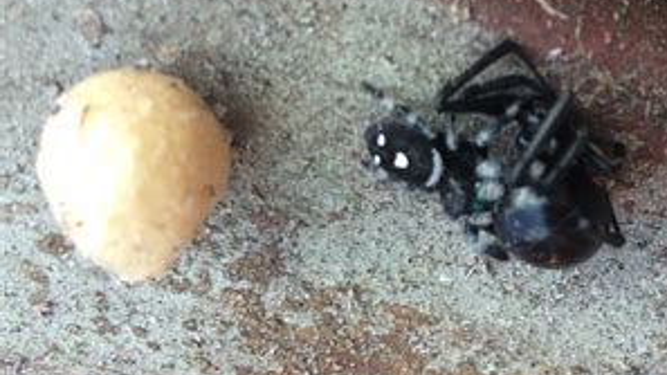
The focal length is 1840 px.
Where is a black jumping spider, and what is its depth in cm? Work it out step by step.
Position in the image: (508, 165)
Opposite edges: (367, 86), (623, 236)
Size in pixels = sqrt((623 - 367)**2 + (236 - 86)**2) = 297 px
Actual size ~ 1.4 cm
Distance = focal length * actual size / size in pixels = 1840 * 1.4 / 297 = 8.7 cm
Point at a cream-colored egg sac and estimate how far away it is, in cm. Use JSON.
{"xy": [133, 169], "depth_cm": 8.0}
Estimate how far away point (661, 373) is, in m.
0.097
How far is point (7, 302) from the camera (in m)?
0.094
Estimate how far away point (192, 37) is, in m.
0.083
